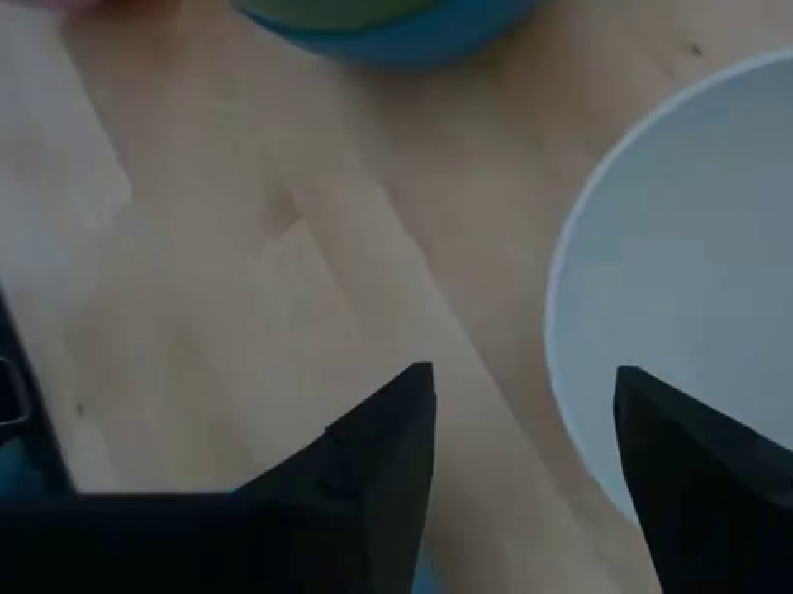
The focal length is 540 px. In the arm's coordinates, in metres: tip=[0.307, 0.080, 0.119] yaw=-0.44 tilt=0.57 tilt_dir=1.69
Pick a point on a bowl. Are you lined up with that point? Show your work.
Bowl: pixel (770, 273)
Spot straight below the gripper: (567, 381)
Gap right in the image ≈ 0.070 m
Gap up in the image ≈ 0.040 m
Image right, in the arm's axes = (cos(yaw), sin(yaw)) = (cos(-0.44), sin(-0.44)) = (0.905, -0.426)
Image up, in the arm's axes = (-sin(yaw), cos(yaw)) = (0.426, 0.905)
Move = gap right * image right + gap up * image up = 0.070 * (0.905, -0.426) + 0.040 * (0.426, 0.905) = (0.080, 0.006) m
Target = tip + move = (0.307, 0.080) + (0.080, 0.006) = (0.387, 0.086) m
Distance to move = sqrt(0.080^2 + 0.006^2) = 0.080 m
Lined up (within 0.02 m)? 0.080 >= 0.02, so no
